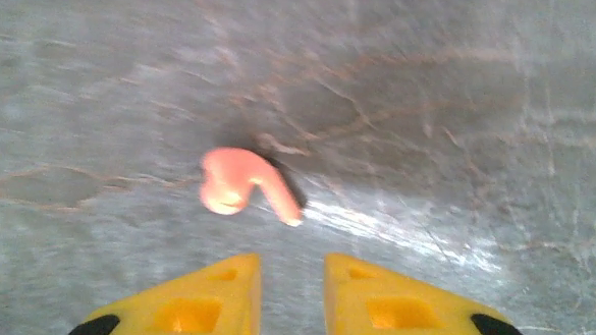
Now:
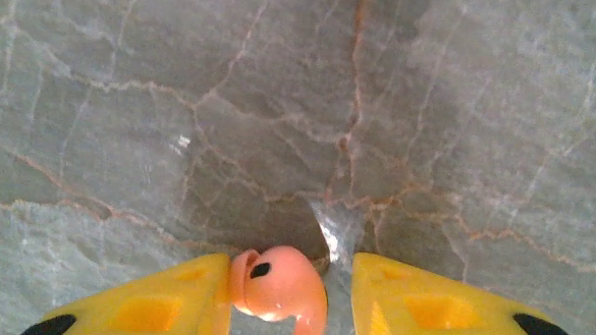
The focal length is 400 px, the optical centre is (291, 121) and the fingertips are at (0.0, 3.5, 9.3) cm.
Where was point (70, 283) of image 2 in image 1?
[131, 253]
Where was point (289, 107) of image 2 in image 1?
[181, 50]
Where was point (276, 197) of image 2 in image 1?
[209, 117]
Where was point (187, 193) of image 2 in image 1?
[161, 143]
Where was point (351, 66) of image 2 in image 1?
[195, 2]
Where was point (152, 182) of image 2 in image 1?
[140, 147]
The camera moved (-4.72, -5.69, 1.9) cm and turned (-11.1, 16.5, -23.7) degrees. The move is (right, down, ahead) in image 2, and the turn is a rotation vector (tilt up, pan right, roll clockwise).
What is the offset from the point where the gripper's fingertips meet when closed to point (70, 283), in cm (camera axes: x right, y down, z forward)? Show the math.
Same point in image 1: (131, 253)
Lens distortion: small
With the camera's turn undone = (131, 253) rotated by (11.1, -16.5, 23.7) degrees = (-47, 78)
Disparity in y = 78 − 283 = -205 px
Pixels from centre = 78 − 121 = -43 px
Depth = (focal length × move down − pixels from centre × move ahead) / disparity = (400 × (-5.69) − (-43) × 1.9) / (-205) = (-2276 − (-81.7)) / (-205) = -2194.3 / (-205) = 10.7 cm
Right of the camera = (x − centre x) × depth / focal length = (70 − 291) × 10.7 / 400 = -5.9 cm
Down from the camera = (y − centre y) × depth / focal length = (283 − 121) × 10.7 / 400 = 4.3 cm
Offset = (right, down, depth) − fingertips = (-5.9, 4.3, 10.7) − (0.0, 3.5, 9.3) = (-5.9, 0.8, 1.4) cm
Is that point where the fingertips would close? no
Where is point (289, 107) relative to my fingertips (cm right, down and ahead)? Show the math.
Same point in image 1: (181, 50)
Lens distortion: small
With the camera's turn undone = (181, 50) rotated by (11.1, -16.5, 23.7) degrees = (98, -121)
Disparity in y = -121 − 107 = -228 px
Pixels from centre = -121 − 121 = -242 px
Depth = (focal length × move down − pixels from centre × move ahead) / disparity = (400 × (-5.69) − (-242) × 1.9) / (-228) = (-2276 − (-459.8)) / (-228) = -1816.2 / (-228) = 8.0 cm
Right of the camera = (x − centre x) × depth / focal length = (289 − 291) × 8.0 / 400 = 0.0 cm
Down from the camera = (y − centre y) × depth / focal length = (107 − 121) × 8.0 / 400 = -0.3 cm
Offset = (right, down, depth) − fingertips = (0.0, -0.3, 8.0) − (0.0, 3.5, 9.3) = (0.0, -3.8, -1.3) cm
Is that point where the fingertips would close? no
